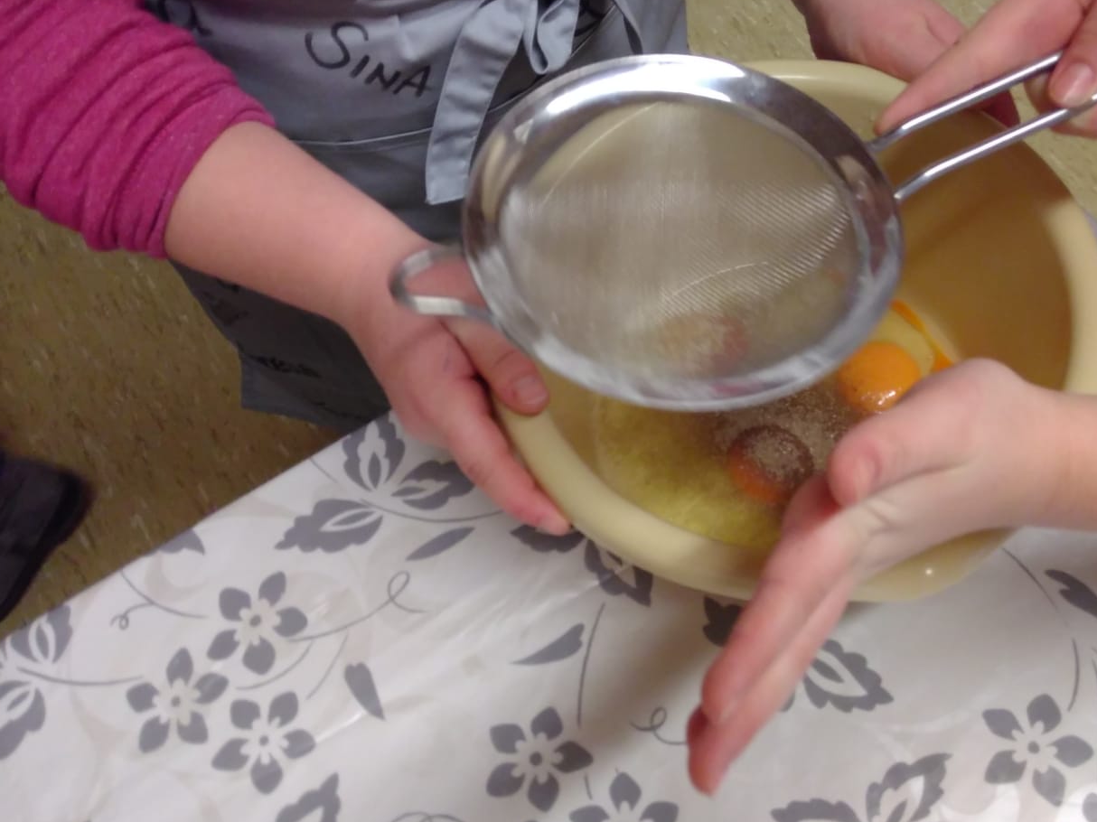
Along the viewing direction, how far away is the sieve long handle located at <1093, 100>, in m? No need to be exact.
about 0.52 m
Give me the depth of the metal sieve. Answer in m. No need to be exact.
about 0.58 m
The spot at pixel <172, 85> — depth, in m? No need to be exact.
about 0.53 m
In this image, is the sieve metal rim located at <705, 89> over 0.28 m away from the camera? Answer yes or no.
yes
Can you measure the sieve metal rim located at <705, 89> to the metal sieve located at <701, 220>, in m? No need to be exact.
about 0.06 m
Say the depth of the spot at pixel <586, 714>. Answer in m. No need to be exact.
about 0.54 m
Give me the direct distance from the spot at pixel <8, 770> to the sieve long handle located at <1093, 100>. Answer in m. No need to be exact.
about 0.51 m
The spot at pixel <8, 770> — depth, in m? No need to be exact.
about 0.52 m
